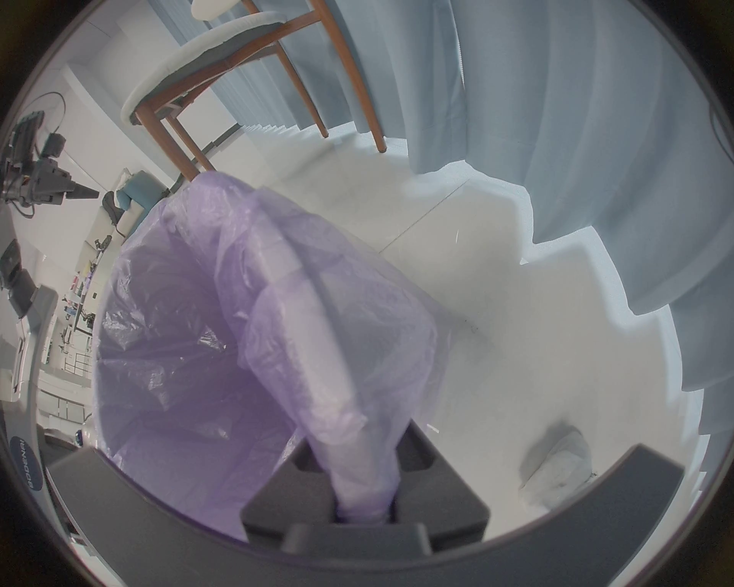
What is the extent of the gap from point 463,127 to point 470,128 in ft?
0.054

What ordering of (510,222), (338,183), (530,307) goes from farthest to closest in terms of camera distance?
(338,183) → (510,222) → (530,307)

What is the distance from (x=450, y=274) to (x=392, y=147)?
0.408 meters

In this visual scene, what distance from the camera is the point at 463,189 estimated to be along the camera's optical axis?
329 mm

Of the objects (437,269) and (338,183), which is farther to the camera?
(338,183)

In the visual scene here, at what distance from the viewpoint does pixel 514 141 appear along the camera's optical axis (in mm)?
219

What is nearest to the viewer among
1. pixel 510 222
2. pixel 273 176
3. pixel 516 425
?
pixel 516 425

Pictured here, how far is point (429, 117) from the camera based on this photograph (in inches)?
9.37

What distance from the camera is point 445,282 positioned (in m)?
0.280

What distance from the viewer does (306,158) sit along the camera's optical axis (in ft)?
1.935

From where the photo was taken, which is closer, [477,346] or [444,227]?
[477,346]

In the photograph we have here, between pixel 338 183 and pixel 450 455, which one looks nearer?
pixel 450 455

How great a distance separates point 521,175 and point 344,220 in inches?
13.85

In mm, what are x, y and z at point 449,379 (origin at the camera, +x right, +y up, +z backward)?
(107, -109, -230)

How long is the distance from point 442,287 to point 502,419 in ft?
0.646

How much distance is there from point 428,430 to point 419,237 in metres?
0.288

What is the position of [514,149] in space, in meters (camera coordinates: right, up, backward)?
(0.245, 0.239, -0.230)

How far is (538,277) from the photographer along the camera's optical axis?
0.235 meters

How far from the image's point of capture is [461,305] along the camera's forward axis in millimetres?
261

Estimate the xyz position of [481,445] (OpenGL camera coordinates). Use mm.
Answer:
(141, -186, -184)

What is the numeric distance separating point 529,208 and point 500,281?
166 millimetres

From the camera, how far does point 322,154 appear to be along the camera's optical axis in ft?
1.844

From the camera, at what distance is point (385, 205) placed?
373 millimetres
